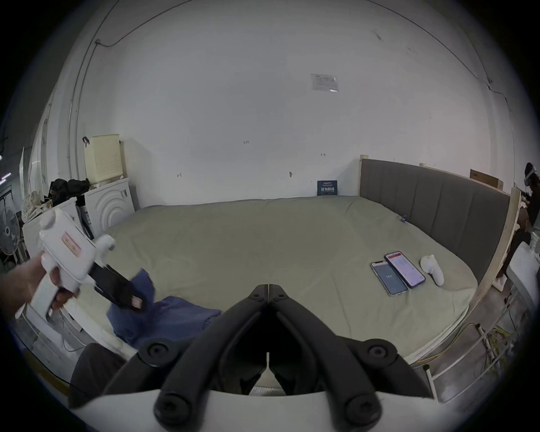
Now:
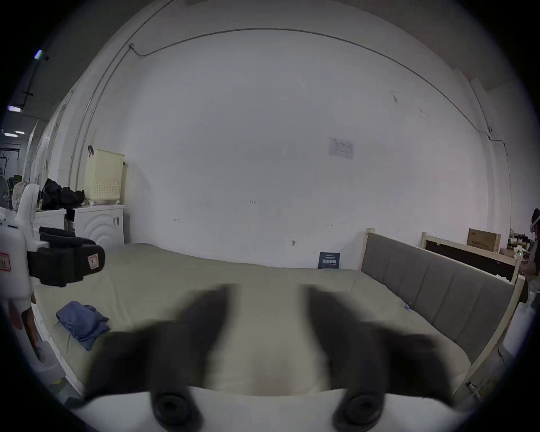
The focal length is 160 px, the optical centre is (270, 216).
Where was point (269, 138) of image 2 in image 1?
[253, 83]
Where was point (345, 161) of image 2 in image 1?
[330, 94]
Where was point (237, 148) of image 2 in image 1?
[224, 97]
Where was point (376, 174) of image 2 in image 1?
[364, 105]
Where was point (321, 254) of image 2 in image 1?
[319, 182]
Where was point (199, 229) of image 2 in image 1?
[201, 178]
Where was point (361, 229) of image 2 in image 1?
[355, 157]
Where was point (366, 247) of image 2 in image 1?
[361, 172]
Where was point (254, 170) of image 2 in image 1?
[243, 113]
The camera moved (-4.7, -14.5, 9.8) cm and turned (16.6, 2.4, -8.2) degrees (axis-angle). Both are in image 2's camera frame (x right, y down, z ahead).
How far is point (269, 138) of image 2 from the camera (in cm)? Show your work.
In image 1: (253, 83)
Lens distortion: too large to triangulate
Depth ≈ 114.4 cm
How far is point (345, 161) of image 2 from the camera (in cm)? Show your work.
In image 1: (330, 94)
Lens distortion: too large to triangulate
Depth ≈ 115.1 cm
